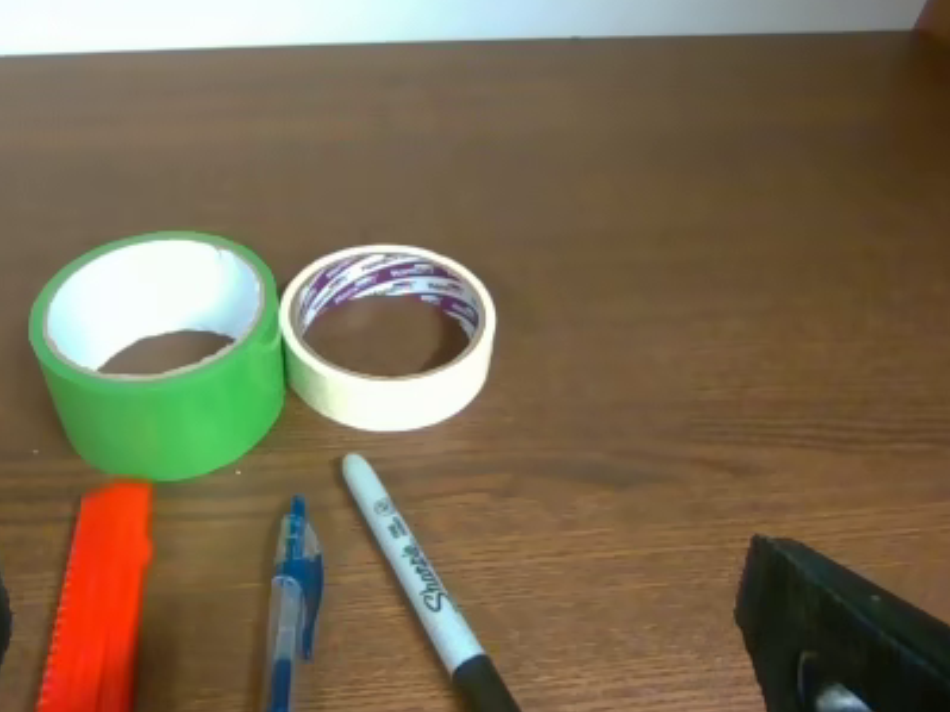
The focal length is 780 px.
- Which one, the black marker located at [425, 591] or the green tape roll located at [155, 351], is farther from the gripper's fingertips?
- The green tape roll
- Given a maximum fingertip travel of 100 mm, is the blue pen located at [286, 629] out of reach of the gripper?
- Yes
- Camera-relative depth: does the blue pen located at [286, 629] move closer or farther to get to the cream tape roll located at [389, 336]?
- Farther
